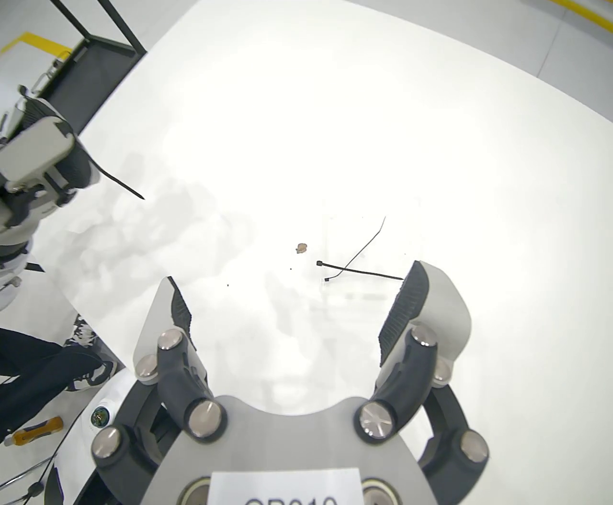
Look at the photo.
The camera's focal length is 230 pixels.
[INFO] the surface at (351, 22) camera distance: 316mm
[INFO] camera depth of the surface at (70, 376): 620mm
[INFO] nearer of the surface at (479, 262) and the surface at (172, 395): The surface at (172, 395)
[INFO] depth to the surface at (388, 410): 61mm
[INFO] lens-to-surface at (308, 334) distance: 252mm
